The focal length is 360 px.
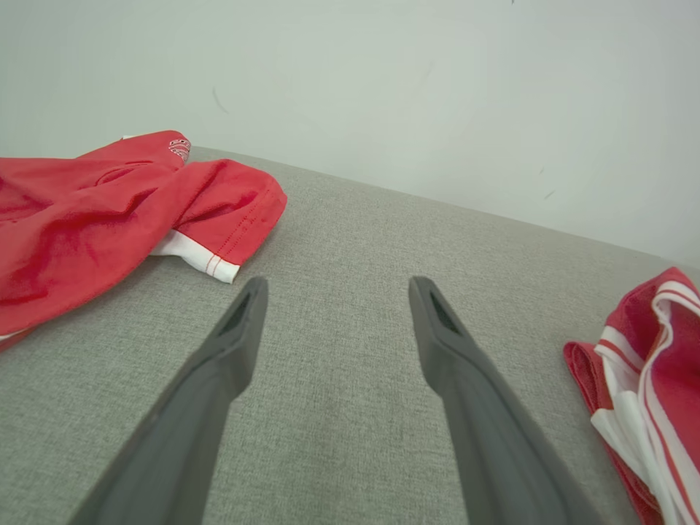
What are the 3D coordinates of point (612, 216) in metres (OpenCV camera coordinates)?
(0.436, -0.076, 0.598)

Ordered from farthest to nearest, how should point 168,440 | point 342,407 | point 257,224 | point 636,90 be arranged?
1. point 636,90
2. point 257,224
3. point 342,407
4. point 168,440

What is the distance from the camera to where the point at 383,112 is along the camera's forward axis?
0.532 m

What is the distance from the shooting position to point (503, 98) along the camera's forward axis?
20.22 inches

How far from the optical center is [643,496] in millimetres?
165

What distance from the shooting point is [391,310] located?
0.748ft

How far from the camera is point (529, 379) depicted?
20.9 cm

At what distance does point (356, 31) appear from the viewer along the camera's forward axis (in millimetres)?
479

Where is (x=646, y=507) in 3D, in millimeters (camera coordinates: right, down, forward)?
(136, 113, 163)

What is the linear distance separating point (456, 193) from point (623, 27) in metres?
0.306

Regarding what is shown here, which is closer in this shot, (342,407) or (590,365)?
(342,407)

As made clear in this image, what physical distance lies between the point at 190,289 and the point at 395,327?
0.409ft

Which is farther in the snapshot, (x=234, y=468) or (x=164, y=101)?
(x=164, y=101)

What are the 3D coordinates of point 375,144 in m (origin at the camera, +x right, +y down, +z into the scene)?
(0.040, -0.185, 0.557)

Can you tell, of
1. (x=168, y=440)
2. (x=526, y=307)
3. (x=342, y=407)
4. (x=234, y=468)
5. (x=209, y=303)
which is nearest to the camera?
(x=168, y=440)

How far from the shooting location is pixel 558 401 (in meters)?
0.201

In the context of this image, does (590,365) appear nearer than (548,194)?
Yes

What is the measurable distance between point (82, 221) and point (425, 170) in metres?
0.488

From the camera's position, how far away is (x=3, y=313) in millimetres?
154

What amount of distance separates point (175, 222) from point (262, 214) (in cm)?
5.2

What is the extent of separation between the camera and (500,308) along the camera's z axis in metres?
0.255

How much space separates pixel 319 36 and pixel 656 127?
0.512 metres

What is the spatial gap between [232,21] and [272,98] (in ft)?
0.373
